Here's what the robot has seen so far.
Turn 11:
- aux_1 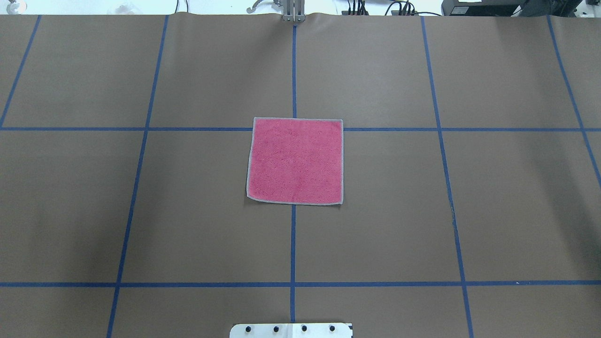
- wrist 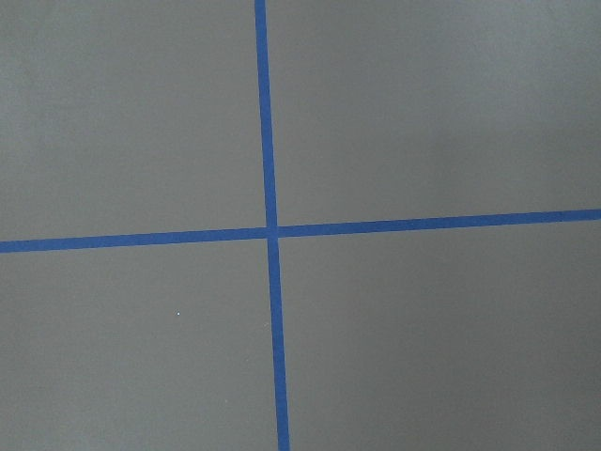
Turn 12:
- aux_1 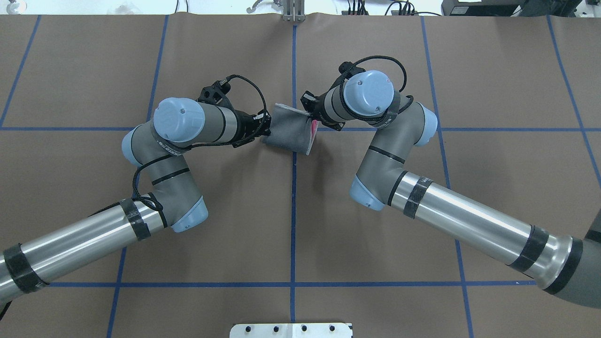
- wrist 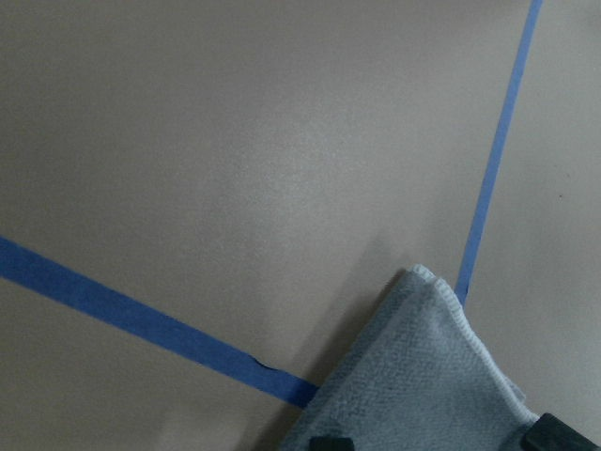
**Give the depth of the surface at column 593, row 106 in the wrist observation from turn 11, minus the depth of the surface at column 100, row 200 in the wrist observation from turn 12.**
267 millimetres

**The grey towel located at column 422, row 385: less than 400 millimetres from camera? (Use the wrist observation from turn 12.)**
yes

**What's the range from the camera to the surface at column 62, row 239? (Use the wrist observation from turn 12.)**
136 millimetres

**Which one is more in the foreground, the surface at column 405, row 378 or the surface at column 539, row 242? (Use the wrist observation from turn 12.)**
the surface at column 405, row 378

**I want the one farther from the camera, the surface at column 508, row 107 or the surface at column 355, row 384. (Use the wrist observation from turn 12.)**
the surface at column 508, row 107

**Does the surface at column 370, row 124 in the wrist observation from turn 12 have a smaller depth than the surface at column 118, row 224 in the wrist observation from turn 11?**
yes

